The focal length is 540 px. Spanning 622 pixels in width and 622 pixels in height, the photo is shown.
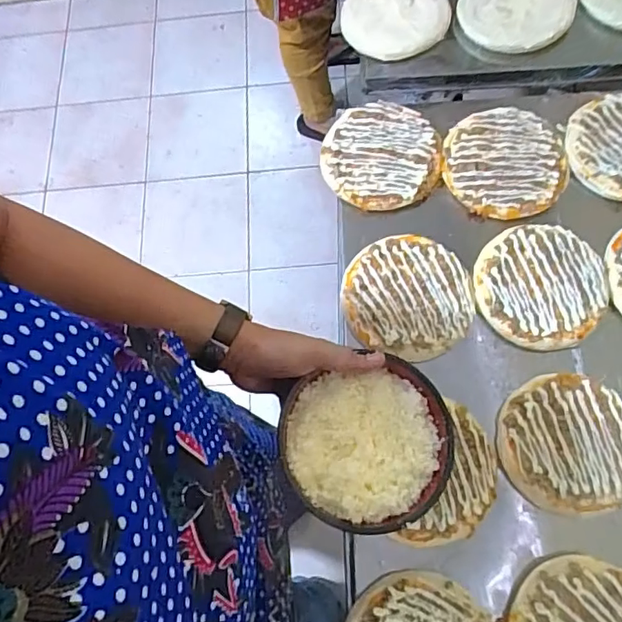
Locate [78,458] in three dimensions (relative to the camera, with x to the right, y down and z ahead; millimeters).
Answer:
(-83, 53, 196)

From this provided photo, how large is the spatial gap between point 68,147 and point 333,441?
168.8 centimetres

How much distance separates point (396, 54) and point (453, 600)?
683 mm

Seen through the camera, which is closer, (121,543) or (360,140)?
(121,543)

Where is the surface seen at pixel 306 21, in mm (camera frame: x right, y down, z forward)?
(-10, -638, 1161)

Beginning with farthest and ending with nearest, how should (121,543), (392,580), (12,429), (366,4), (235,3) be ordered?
(235,3), (366,4), (392,580), (121,543), (12,429)

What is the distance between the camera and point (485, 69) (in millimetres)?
750

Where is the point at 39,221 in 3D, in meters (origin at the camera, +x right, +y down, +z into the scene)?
(-0.204, -0.068, 0.402)

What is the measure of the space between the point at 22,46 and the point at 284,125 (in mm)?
1122

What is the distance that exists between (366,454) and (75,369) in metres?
0.292

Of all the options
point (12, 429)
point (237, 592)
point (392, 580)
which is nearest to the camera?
point (12, 429)

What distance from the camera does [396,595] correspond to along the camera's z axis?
533 millimetres

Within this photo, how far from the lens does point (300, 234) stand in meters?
1.499

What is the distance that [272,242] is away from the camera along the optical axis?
4.987 feet

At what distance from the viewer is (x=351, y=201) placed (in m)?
0.674

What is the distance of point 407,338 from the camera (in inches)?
23.99

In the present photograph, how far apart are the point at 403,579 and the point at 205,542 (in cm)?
31.4

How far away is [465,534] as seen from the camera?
0.557 m

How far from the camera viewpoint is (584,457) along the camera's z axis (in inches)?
22.42

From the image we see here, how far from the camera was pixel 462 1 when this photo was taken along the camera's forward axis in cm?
76.8

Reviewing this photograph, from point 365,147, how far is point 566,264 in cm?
28.3

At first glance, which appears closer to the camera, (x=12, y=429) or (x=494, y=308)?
(x=12, y=429)

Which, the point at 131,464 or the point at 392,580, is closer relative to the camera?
the point at 131,464
